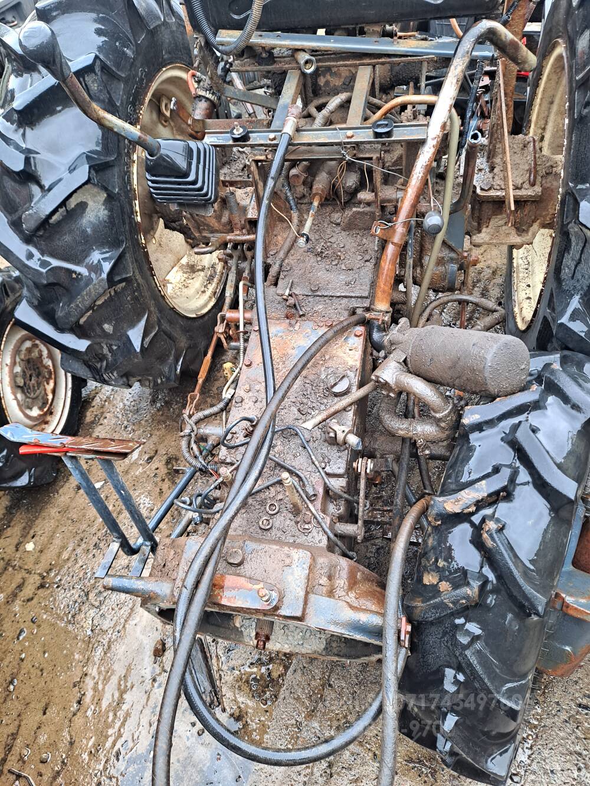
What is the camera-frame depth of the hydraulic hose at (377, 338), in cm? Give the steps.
Edge pixels: (377, 321), (378, 352)
Physical span parallel to the image plane ≈ 6.1 cm
Span in the image = √((378 − 377)² + (352 − 321)²) = 31 px
Focal length ≈ 570 px
Distance = focal length × physical span ÷ span in the image = 570 × 6.1 ÷ 31 = 112.2 cm
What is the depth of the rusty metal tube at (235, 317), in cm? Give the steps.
Edge pixels: (224, 316), (253, 316)
Physical span parallel to the image plane ≈ 5.7 cm
Span in the image = 253 − 224 = 29 px
Distance = focal length × physical span ÷ span in the image = 570 × 5.7 ÷ 29 = 112.0 cm
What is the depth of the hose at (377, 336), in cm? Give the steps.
Edge pixels: (376, 320), (378, 352)
Physical span parallel to the image plane ≈ 6.2 cm
Span in the image = √((378 − 376)² + (352 − 320)²) = 32 px
Distance = focal length × physical span ÷ span in the image = 570 × 6.2 ÷ 32 = 110.4 cm
